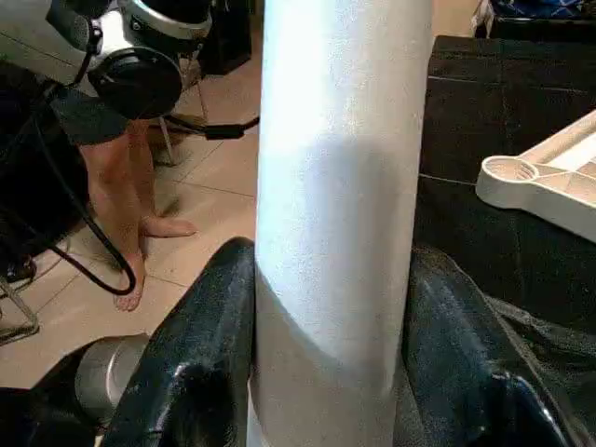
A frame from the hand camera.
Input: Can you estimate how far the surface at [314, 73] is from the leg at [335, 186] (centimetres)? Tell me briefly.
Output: Looks like 2 centimetres.
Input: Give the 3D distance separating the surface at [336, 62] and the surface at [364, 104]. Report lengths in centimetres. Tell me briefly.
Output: Close to 1 centimetre.
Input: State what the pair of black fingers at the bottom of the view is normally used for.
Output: Gripping objects
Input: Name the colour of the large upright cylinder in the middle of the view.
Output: White
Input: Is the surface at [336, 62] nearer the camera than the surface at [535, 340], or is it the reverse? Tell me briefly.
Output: The surface at [336, 62], I think.
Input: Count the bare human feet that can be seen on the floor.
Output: There are two bare feet.
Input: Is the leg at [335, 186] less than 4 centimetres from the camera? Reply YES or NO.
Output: NO
